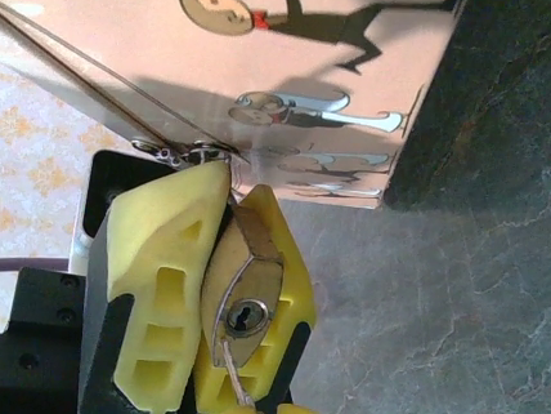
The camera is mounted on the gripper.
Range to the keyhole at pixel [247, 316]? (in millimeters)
Approximately 118 millimeters.
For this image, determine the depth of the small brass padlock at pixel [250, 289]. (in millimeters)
Approximately 114 millimeters.
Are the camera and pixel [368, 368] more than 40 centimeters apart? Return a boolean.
False
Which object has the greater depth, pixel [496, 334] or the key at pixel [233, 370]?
Pixel [496, 334].
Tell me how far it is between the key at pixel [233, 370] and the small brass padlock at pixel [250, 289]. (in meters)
Approximately 0.022 meters.
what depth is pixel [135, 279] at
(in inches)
Approximately 4.4 inches.
